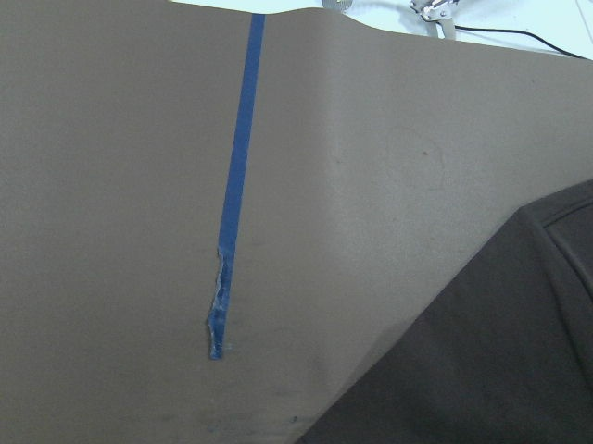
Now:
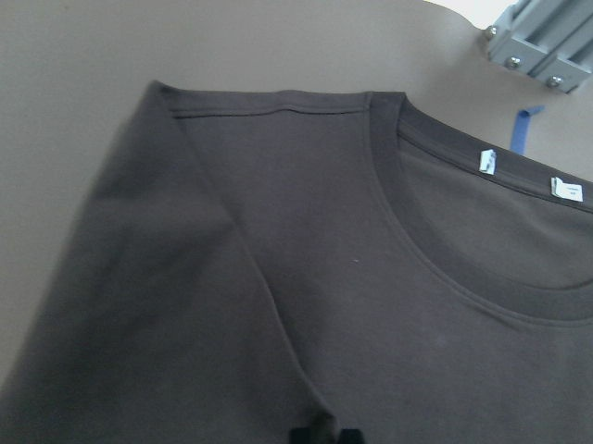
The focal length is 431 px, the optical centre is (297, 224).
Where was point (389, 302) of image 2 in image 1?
out of view
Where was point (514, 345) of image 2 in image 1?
out of view
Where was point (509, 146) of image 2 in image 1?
out of view
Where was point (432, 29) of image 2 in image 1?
out of view
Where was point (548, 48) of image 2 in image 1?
out of view
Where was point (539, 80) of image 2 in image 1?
out of view
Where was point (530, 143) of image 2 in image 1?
out of view
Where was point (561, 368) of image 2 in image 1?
out of view
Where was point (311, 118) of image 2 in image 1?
out of view
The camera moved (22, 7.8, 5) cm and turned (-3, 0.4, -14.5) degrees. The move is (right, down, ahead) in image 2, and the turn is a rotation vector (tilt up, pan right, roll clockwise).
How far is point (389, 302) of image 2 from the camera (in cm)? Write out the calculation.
Same point in image 1: out of view, so can't triangulate
Depth by eye ≈ 21.7 cm
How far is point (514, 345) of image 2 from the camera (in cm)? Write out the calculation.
Same point in image 1: out of view, so can't triangulate
Depth by eye ≈ 22.4 cm
